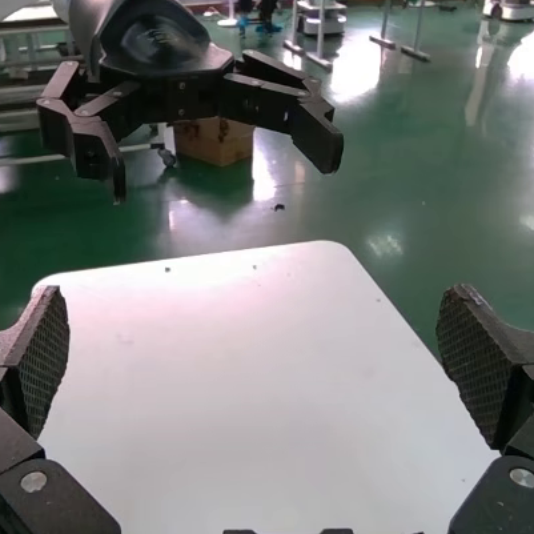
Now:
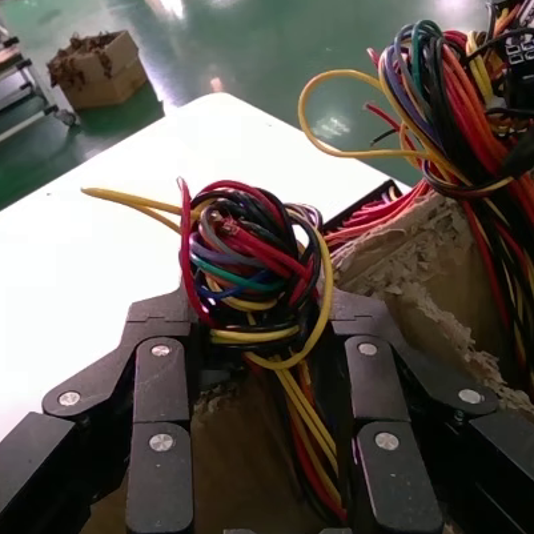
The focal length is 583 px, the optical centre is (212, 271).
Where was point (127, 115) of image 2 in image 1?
[220, 178]
